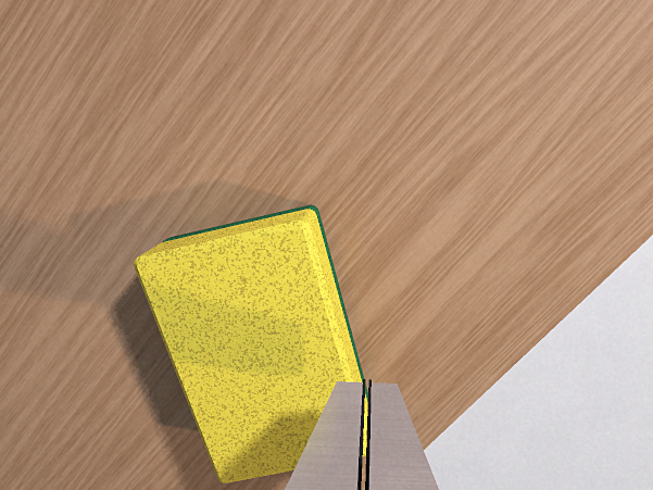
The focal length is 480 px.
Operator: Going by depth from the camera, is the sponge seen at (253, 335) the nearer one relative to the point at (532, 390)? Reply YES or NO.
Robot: YES
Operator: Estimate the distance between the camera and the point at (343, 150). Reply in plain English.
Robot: 0.163 meters, roughly.
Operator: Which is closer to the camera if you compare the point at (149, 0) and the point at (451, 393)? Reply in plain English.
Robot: The point at (149, 0), it seems.
